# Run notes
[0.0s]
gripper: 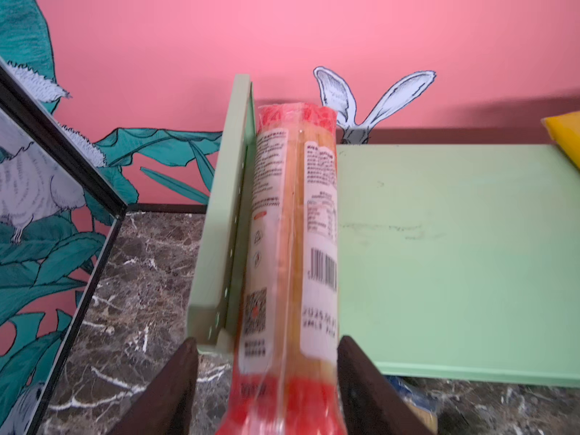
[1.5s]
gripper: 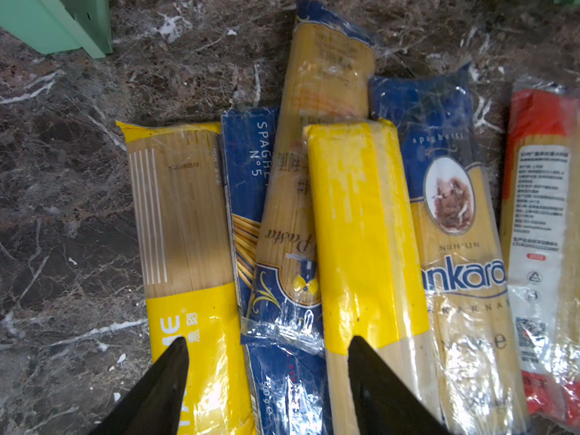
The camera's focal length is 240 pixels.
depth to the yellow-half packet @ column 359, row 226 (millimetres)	167
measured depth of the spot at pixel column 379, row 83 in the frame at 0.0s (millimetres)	359
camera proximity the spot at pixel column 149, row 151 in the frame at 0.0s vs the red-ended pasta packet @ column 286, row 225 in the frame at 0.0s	red-ended pasta packet @ column 286, row 225 in the frame at 0.0s
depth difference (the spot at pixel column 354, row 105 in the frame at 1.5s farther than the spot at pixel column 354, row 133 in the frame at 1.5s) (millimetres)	41
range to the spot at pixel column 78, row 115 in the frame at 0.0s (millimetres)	379
